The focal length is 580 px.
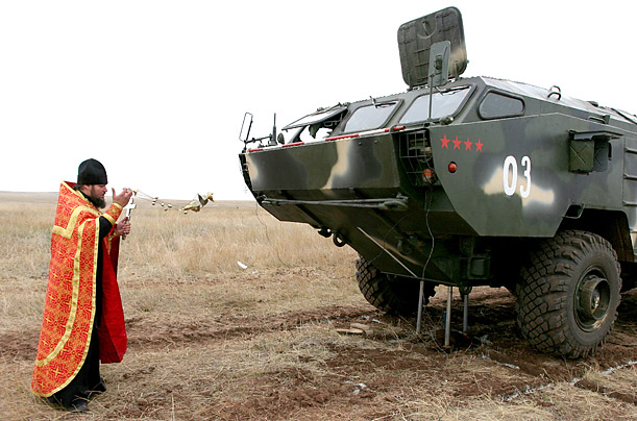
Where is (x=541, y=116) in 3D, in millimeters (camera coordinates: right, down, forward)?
(1647, -696, 4285)

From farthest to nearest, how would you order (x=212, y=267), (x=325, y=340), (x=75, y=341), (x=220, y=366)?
(x=212, y=267) > (x=325, y=340) > (x=220, y=366) > (x=75, y=341)

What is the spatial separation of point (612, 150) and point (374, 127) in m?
2.00

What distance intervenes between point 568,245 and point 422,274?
1.17 metres

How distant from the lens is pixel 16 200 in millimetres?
56000

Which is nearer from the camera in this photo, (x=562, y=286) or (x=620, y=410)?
(x=620, y=410)

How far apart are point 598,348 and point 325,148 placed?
288cm

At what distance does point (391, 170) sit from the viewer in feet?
12.4

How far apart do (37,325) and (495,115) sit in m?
4.62

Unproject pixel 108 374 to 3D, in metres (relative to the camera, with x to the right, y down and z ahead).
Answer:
(-1.51, 1.19, 4.19)

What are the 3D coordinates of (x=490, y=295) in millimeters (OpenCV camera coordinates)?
(2274, 1123, 7676)

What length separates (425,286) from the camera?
19.8 ft

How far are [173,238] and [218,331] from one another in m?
6.79

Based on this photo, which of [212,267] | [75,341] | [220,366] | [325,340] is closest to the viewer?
[75,341]

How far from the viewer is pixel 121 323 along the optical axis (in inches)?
150

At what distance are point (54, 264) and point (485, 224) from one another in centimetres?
280

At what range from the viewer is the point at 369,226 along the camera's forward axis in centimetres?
457

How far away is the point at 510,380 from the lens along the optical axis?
408 centimetres

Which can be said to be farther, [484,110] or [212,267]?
[212,267]

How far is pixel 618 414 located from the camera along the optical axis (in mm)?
3516

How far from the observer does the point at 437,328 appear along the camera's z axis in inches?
224

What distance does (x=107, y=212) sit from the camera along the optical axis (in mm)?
3734

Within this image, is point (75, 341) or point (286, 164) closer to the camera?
point (75, 341)
